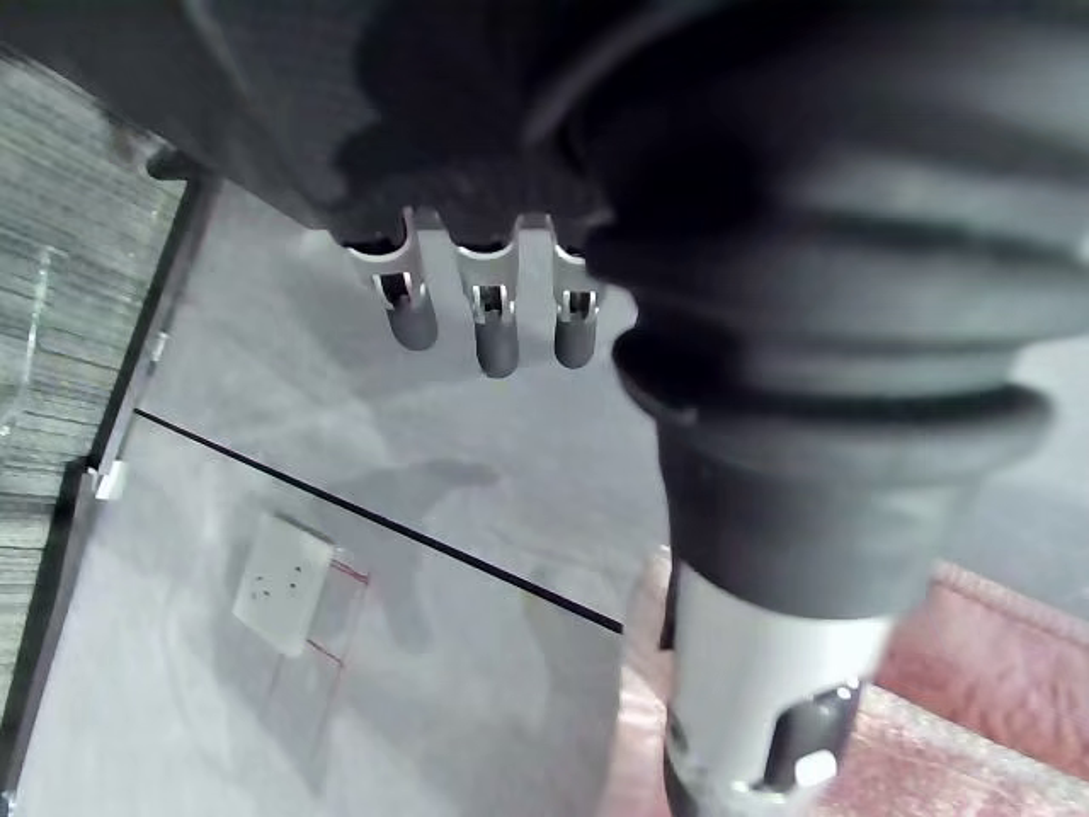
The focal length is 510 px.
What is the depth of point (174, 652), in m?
0.418
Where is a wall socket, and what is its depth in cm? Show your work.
Location: (281, 584)
Endpoints: (264, 638), (300, 528)
Apparent span = sqrt((300 - 264)**2 + (638 - 528)**2) = 116 px
Physical span ~ 8.1 cm
Distance = focal length * physical span / apparent span = 510 * 8.1 / 116 = 35.6 cm
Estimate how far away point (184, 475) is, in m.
0.452
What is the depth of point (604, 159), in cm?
6.3
